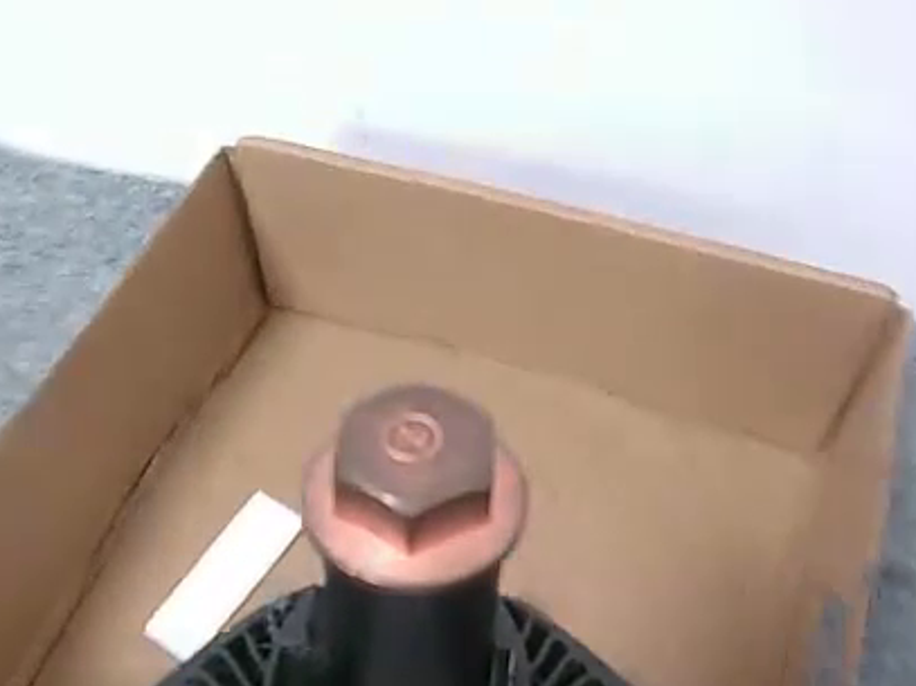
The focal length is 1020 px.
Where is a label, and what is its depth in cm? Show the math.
Location: (226, 570)
Opposite edges: (164, 650), (284, 504)
Apparent span = sqrt((284 - 164)**2 + (650 - 504)**2) = 189 px
Physical span ~ 5.1 cm
Depth = focal length * physical span / apparent span = 1020 * 5.1 / 189 = 27.5 cm
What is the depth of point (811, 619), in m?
0.26
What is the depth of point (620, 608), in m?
0.28
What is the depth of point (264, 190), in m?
0.30
